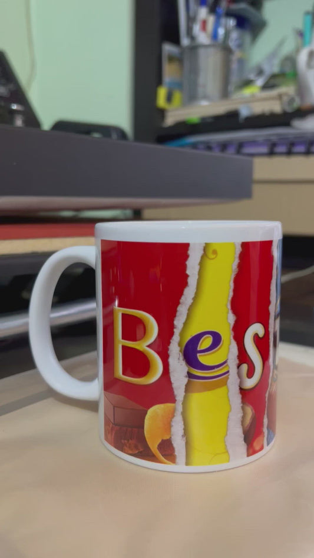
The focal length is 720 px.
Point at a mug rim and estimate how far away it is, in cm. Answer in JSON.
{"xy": [188, 230], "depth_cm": 30.7}
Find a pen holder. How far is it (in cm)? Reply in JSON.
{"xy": [206, 73], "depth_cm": 97.5}
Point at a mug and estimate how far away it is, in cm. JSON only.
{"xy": [176, 341], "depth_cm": 31.2}
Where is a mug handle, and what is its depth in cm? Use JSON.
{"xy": [43, 324], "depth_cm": 36.8}
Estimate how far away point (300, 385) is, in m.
0.410
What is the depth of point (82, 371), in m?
0.431
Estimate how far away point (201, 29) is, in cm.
100.1
